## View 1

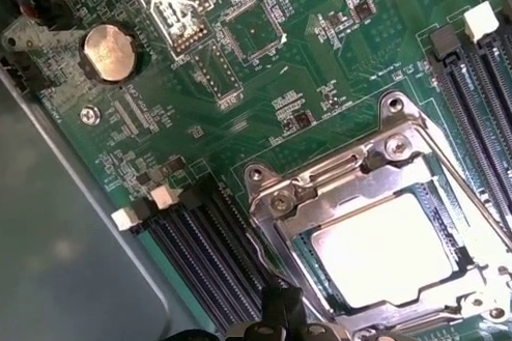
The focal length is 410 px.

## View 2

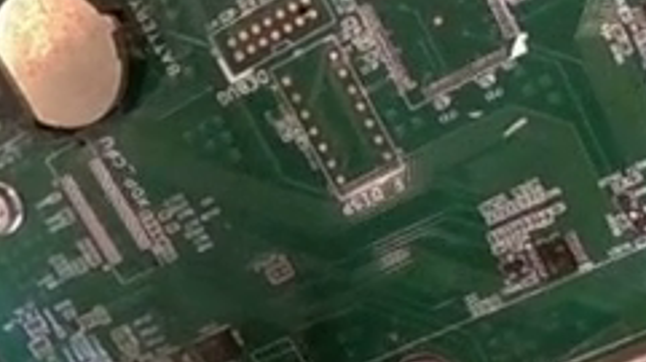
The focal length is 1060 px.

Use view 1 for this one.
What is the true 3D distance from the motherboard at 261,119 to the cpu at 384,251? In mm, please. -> They're about 67 mm apart.
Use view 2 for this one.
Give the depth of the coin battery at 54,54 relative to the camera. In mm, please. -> Maybe 144 mm.
